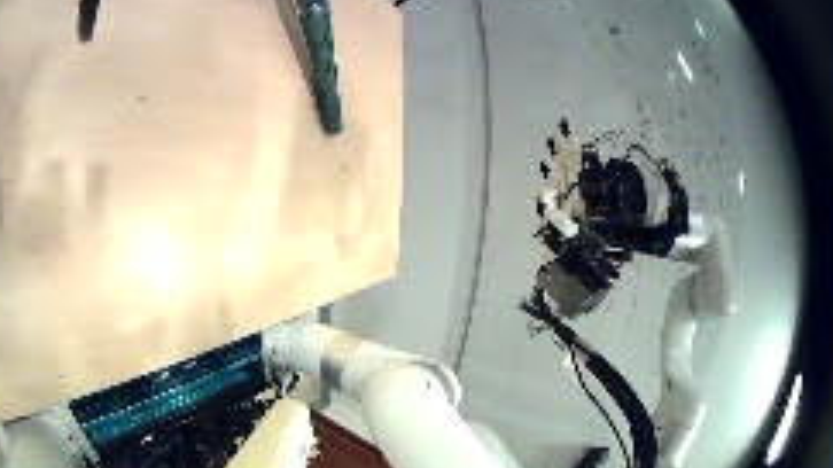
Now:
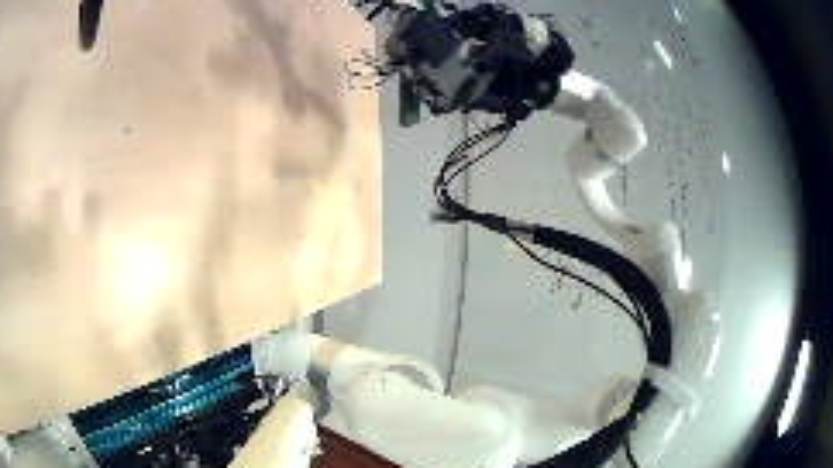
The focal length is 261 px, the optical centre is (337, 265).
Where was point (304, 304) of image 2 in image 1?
[317, 296]
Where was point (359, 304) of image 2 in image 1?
[369, 296]
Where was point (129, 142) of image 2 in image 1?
[139, 115]
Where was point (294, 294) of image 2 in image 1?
[308, 284]
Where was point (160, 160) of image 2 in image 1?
[172, 135]
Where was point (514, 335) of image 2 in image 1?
[525, 337]
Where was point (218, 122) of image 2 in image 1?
[236, 97]
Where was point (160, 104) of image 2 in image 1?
[174, 76]
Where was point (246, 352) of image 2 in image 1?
[256, 342]
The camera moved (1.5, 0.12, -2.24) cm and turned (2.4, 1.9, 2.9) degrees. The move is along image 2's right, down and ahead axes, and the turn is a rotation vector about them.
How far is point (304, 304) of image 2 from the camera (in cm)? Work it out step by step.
Match in image 1: (317, 296)
Lens distortion: small
With the camera's turn undone = (317, 296) rotated by (-2.4, -1.9, -2.9) degrees = (310, 308)
Disparity in x = 310 - 304 = 6 px, too small to triangulate
Depth by eye ~ 49.4 cm
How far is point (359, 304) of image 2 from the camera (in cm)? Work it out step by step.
Match in image 1: (369, 296)
Lens distortion: small
With the camera's turn undone = (369, 296) rotated by (-2.4, -1.9, -2.9) degrees = (362, 306)
Disparity in x = 362 - 359 = 3 px, too small to triangulate
Depth by eye ~ 137.7 cm
